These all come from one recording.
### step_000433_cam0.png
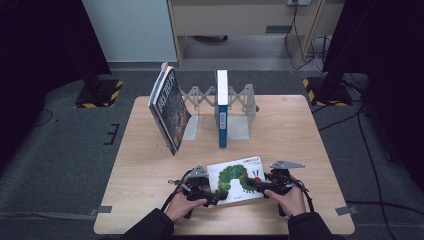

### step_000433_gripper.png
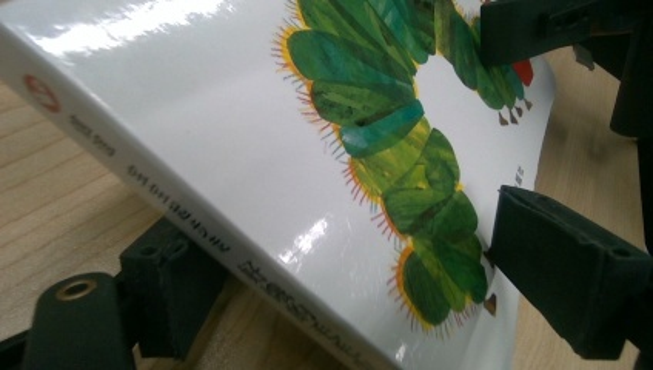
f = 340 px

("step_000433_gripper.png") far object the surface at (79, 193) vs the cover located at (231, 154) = The surface at (79, 193)
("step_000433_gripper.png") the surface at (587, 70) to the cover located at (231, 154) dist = 41.5 cm
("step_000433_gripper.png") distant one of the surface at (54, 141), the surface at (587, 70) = The surface at (587, 70)
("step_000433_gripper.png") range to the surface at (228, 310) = 9.4 cm
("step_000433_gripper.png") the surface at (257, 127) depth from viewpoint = 6.3 cm
